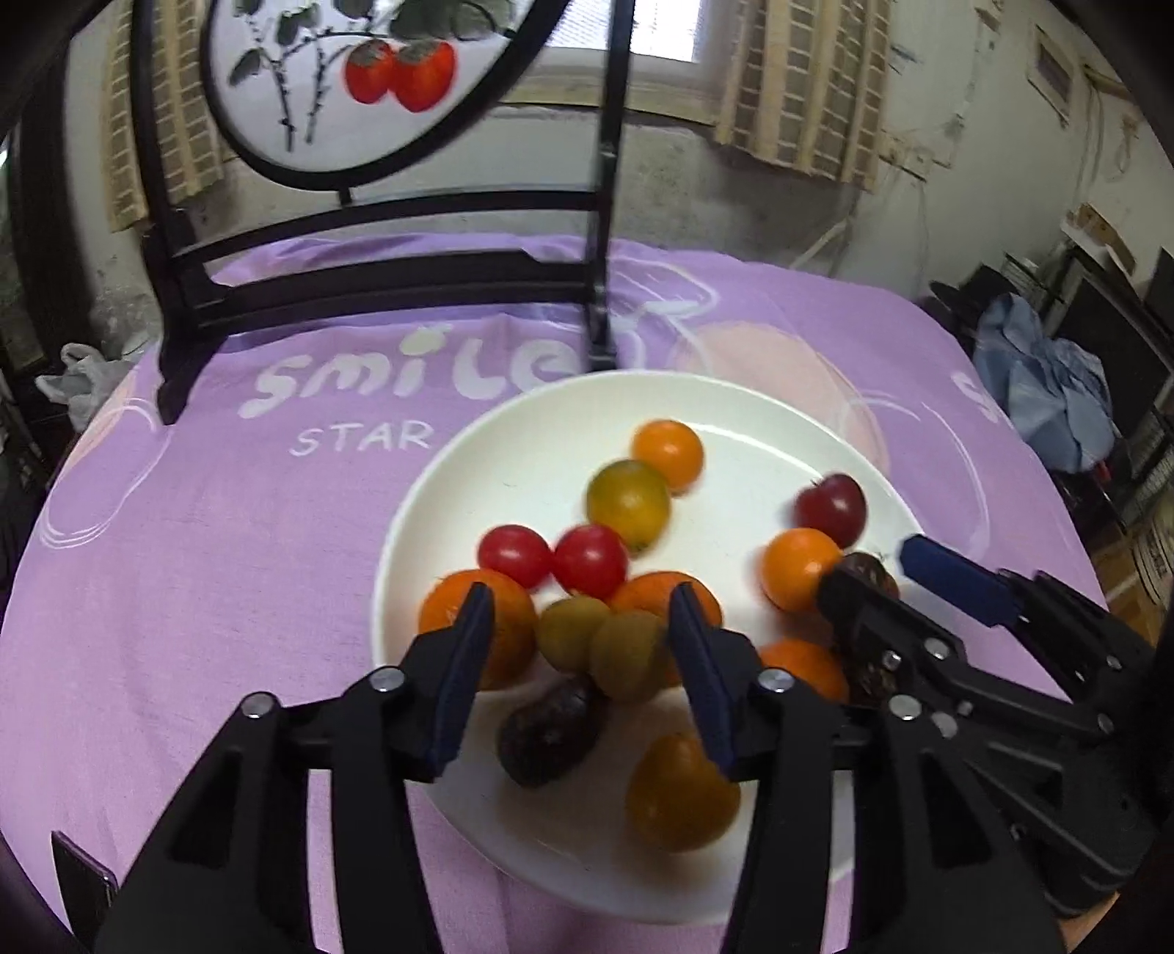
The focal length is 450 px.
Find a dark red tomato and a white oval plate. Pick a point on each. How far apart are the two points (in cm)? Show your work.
Dark red tomato: pixel (515, 551), depth ≈ 16.7 cm
White oval plate: pixel (519, 465), depth ≈ 21.4 cm
Offset in the image plane ≈ 3.4 cm
Depth offset = 21.4 − 16.7 = 4.7 cm
Straight-line distance = √(offset in the image plane² + depth offset²) = √(3.4² + 4.7²) = 5.8 cm
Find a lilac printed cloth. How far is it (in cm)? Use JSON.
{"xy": [197, 564], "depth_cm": 17.2}
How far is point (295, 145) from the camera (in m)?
0.19
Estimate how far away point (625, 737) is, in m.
0.15
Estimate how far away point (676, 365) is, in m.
0.29
